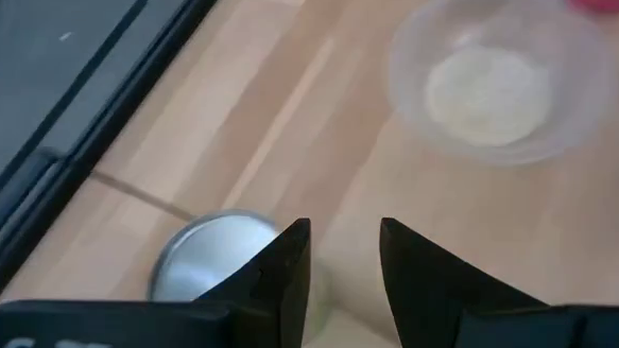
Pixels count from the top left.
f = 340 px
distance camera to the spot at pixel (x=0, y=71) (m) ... 1.717
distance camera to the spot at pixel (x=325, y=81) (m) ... 0.335
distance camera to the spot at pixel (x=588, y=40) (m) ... 0.251
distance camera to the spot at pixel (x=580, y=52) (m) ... 0.256
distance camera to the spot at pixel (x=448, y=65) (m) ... 0.303
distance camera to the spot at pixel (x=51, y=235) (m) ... 0.330
